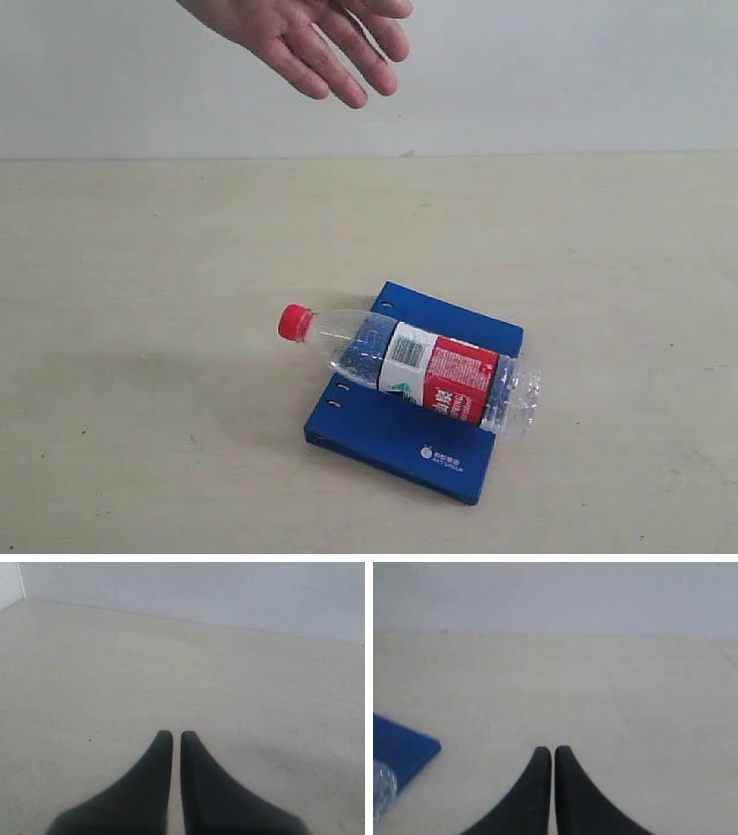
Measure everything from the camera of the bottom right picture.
How far back from the lens is the blue binder located at (x=398, y=745)?
Answer:
about 37.6 centimetres
How far back from the lens is the spot at (x=645, y=705)?
Answer:
about 48.7 centimetres
How far back from the lens is the spot at (x=414, y=646)?
Answer:
about 65.9 centimetres
How far back from the lens is the spot at (x=569, y=615)?
Answer:
about 64.3 centimetres
